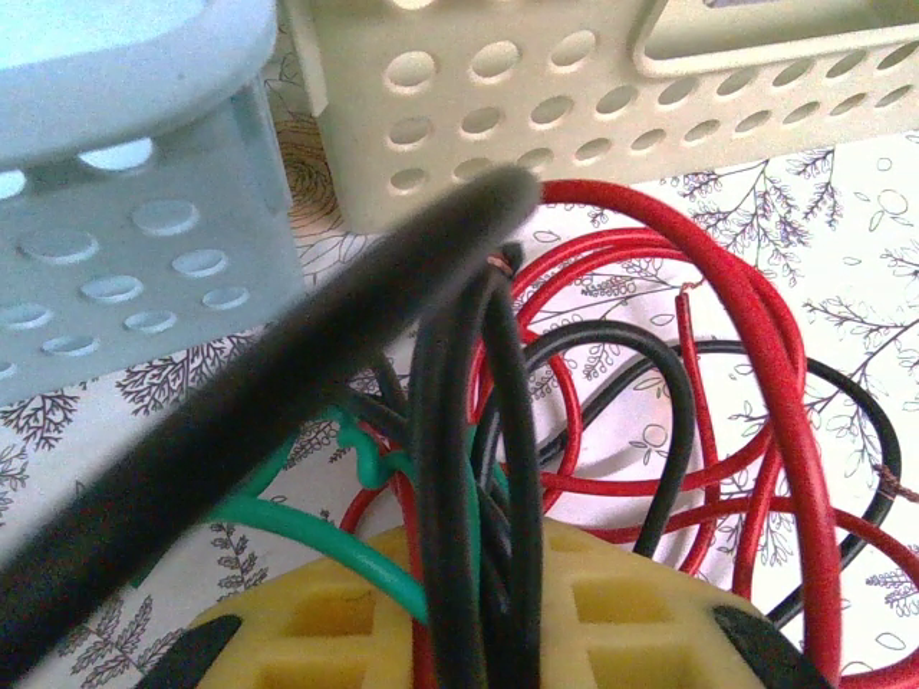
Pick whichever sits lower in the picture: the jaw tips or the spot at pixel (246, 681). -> the spot at pixel (246, 681)
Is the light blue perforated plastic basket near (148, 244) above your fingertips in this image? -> yes
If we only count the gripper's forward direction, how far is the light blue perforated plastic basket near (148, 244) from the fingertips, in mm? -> ~14 millimetres
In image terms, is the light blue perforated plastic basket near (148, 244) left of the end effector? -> yes
